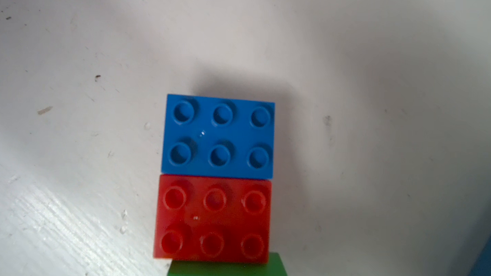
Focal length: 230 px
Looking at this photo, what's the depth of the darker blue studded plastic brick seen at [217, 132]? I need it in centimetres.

8.5 cm.

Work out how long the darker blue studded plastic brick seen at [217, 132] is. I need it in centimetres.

4.0 cm.

